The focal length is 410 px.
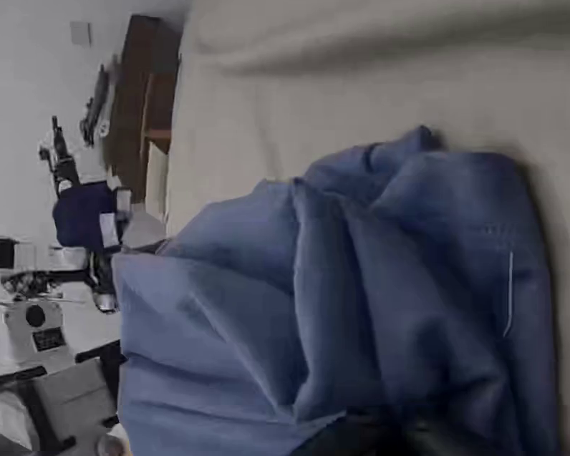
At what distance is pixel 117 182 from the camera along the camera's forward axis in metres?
1.524

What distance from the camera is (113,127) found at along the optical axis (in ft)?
5.054

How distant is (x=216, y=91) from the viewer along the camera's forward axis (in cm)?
47.3

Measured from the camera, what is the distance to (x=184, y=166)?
763 millimetres

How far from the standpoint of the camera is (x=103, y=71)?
6.049ft

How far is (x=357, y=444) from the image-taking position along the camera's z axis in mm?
81

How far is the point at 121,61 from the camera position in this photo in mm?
1583

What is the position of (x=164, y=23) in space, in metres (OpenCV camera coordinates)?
(-0.598, -0.903, 1.695)

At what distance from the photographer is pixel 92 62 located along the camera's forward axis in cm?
195.4

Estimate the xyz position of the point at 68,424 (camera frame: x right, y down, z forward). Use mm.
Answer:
(-150, 123, 230)

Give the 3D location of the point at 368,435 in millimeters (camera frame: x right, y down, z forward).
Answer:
(16, 47, 83)

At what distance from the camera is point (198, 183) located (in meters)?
0.560
